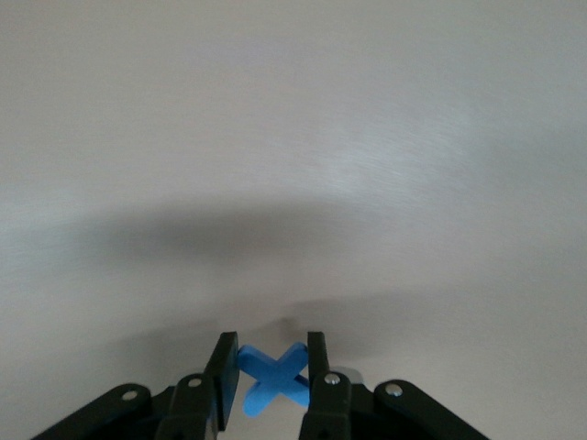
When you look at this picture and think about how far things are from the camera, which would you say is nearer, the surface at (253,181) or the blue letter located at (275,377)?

blue letter located at (275,377)

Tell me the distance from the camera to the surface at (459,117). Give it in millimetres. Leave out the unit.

174

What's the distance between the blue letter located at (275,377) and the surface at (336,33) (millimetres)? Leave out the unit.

159

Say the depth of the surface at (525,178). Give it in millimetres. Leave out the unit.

176

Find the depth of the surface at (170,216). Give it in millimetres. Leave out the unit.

177

